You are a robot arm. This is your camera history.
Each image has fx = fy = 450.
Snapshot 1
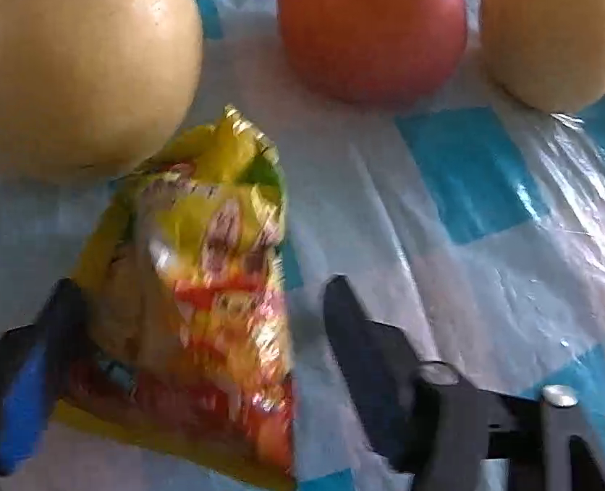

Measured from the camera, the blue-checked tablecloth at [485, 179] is 0.165 m away.
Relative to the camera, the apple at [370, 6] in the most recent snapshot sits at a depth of 0.126 m.
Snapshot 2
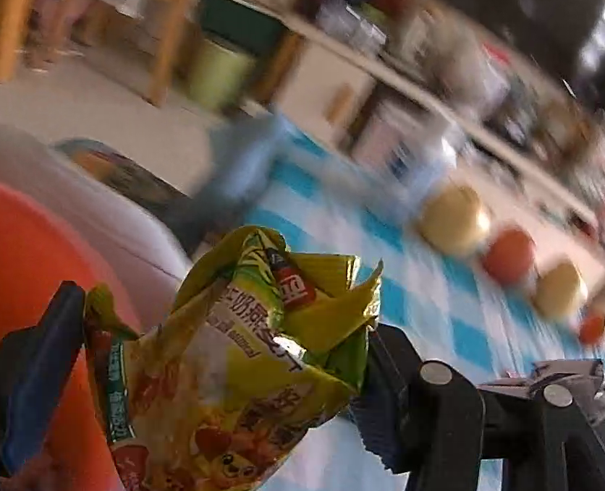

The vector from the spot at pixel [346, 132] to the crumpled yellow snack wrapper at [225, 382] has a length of 1.490 m.
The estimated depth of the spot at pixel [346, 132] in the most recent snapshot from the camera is 1.504 m.
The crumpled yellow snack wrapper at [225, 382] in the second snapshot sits 0.082 m from the camera.
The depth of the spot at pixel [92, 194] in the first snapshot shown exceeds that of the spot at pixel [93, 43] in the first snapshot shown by 0.045 m.
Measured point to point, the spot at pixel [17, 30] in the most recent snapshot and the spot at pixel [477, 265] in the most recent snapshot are 1.263 m apart.
